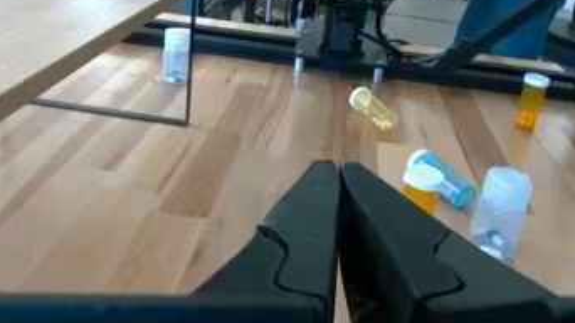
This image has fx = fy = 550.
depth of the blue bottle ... 45.7 cm
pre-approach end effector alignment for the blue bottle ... right 12.5 cm, down 17.7 cm
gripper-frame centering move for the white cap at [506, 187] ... right 13.5 cm, down 13.4 cm
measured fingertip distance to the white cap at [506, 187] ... 30.4 cm
